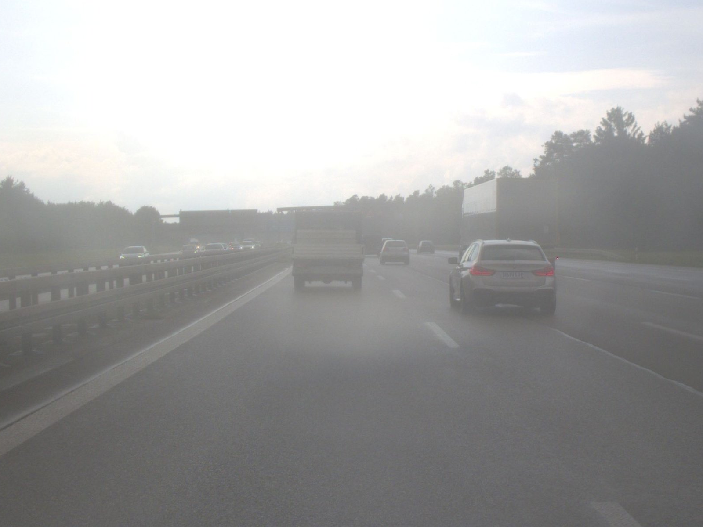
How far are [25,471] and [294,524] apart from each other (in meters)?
2.50

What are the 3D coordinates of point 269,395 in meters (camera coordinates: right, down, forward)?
(-0.79, 1.27, 14.64)

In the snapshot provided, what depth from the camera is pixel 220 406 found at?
1384cm

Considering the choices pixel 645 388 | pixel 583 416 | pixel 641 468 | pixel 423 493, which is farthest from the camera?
pixel 645 388

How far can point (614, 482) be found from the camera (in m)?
9.34

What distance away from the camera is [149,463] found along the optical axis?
10173 mm

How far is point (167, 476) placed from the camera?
9726 millimetres

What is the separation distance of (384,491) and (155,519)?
1596 millimetres

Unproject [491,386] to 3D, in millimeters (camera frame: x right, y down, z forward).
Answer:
(1429, 1253, 15370)

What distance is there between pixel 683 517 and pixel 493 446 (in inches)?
124

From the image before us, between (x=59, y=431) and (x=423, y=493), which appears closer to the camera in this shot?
(x=423, y=493)

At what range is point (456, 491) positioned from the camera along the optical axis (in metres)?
9.12

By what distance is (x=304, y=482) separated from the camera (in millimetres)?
9476

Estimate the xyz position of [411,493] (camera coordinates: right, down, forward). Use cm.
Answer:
(36, 138, 905)

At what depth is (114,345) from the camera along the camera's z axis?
21125 millimetres

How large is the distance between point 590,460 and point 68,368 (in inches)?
335

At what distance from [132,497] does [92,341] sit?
43.6 feet

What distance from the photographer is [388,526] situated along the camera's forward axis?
7989 millimetres

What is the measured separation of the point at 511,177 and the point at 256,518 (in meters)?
53.1

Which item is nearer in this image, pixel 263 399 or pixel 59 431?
pixel 59 431

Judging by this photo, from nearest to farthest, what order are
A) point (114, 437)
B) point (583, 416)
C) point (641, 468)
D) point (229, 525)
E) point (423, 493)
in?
point (229, 525)
point (423, 493)
point (641, 468)
point (114, 437)
point (583, 416)

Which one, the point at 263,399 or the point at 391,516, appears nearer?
the point at 391,516

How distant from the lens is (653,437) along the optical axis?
11.3 metres
